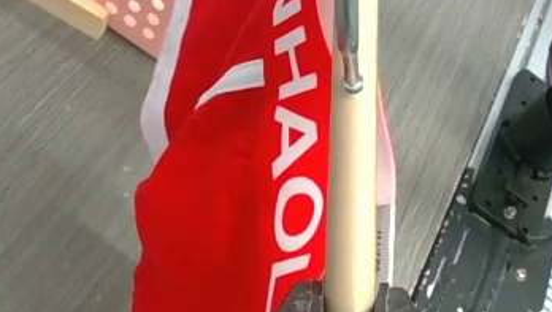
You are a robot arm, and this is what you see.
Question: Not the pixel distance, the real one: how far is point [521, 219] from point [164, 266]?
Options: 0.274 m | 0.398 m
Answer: 0.398 m

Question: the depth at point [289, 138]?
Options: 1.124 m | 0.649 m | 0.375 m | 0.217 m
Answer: 0.217 m

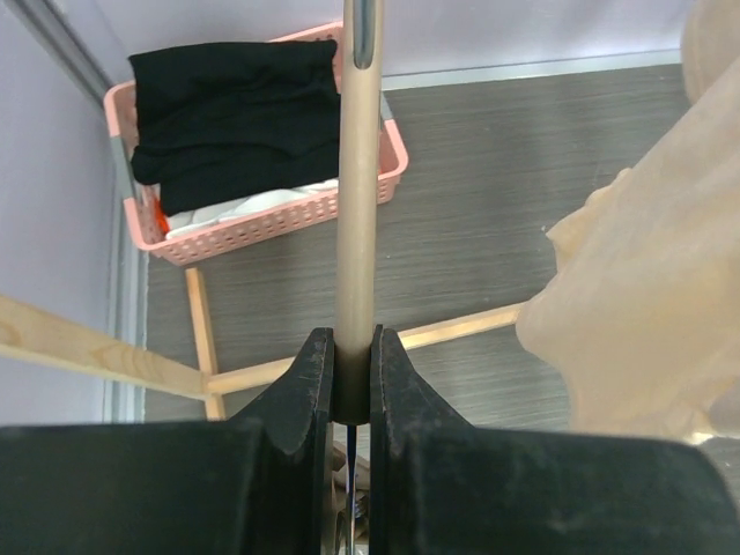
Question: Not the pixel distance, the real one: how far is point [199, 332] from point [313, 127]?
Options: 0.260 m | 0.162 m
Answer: 0.260 m

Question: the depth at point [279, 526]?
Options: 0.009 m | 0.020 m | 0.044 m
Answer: 0.044 m

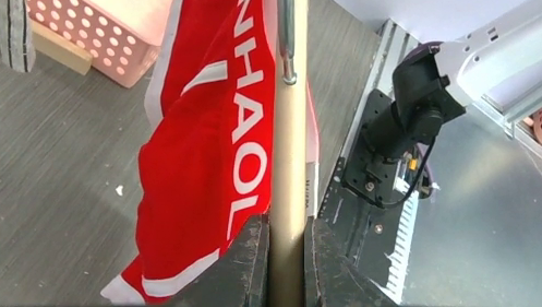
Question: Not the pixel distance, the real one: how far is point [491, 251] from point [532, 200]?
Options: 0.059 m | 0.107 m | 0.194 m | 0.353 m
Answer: 0.194 m

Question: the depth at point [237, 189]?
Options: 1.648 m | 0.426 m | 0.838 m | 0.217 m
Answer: 0.217 m

